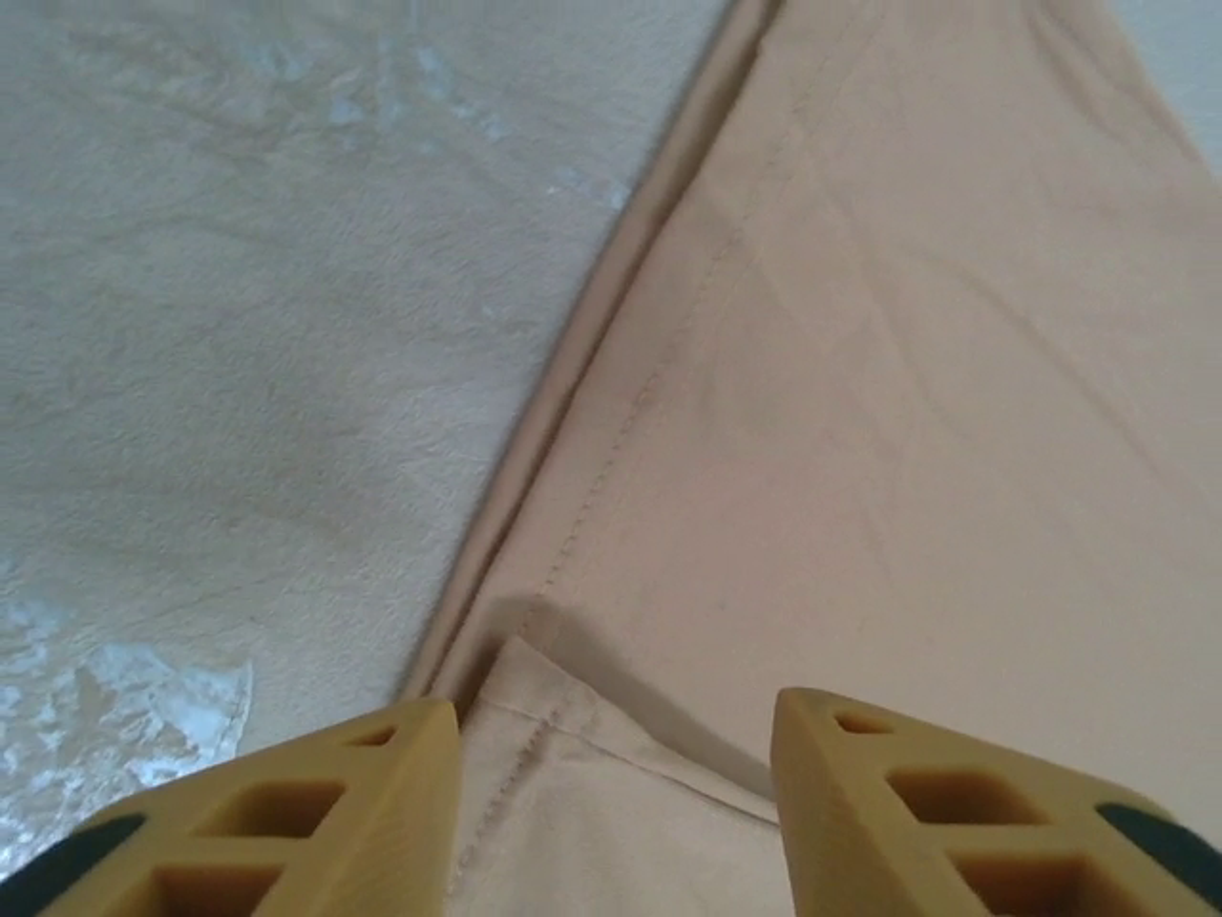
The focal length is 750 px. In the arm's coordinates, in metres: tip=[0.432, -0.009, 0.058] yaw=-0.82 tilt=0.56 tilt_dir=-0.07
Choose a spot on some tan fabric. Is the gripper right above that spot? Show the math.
Tan fabric: at (884, 449)
Where the gripper would land: (514, 632)
Error right in the image: about 0.081 m
Error up in the image: about 0.030 m
Image right, in the arm's axes = (cos(yaw), sin(yaw)) = (cos(-0.82), sin(-0.82)) = (0.682, -0.731)
Image up, in the arm's axes = (-sin(yaw), cos(yaw)) = (0.731, 0.682)
Move = error right * image right + error up * image up = 0.081 * (0.682, -0.731) + 0.030 * (0.731, 0.682) = (0.077, -0.039) m
New position = tip + move = (0.432, -0.009) + (0.077, -0.039) = (0.509, -0.048) m
Distance to move = sqrt(0.077^2 + (-0.039)^2) = 0.086 m
Lined up (within 0.02 m)? 0.086 >= 0.02, so no
